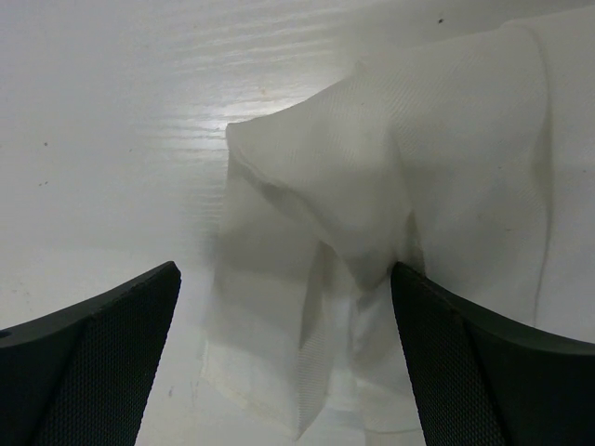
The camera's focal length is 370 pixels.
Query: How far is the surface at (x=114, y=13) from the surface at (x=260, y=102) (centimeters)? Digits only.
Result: 6.8
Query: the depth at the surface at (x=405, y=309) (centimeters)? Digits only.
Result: 12.5
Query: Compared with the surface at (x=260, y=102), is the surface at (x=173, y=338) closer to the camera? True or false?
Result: False
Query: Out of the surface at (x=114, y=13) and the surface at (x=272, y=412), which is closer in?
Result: surface at (x=114, y=13)
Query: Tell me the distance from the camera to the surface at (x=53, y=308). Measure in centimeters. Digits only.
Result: 20.1
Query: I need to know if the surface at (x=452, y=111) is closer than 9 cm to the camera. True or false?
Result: False
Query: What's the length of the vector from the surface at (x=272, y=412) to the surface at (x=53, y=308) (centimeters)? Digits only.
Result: 13.4
